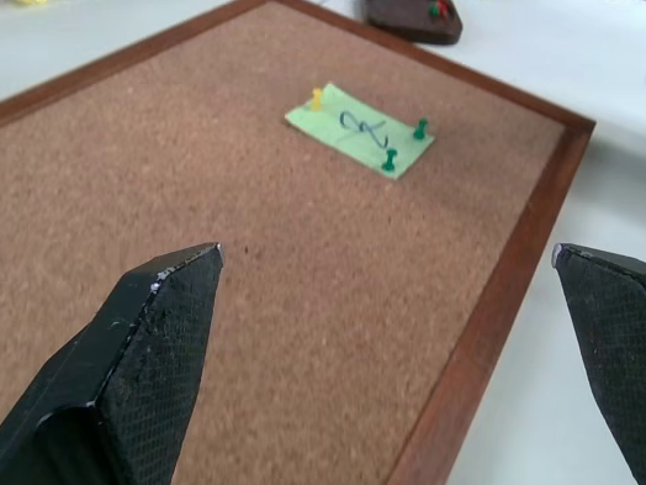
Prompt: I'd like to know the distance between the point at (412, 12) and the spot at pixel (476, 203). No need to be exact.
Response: 10 inches

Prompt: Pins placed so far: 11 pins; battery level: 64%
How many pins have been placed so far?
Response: 11 pins have been placed so far.

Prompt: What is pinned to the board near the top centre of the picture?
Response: A light green paper note

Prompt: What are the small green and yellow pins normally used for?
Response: Fixing paper to a board

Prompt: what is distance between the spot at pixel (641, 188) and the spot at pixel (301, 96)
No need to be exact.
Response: 9 inches

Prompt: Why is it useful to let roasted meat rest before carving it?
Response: Resting helps the meat keep its juices when it is cut.

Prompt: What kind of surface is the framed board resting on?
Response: A plain white surface

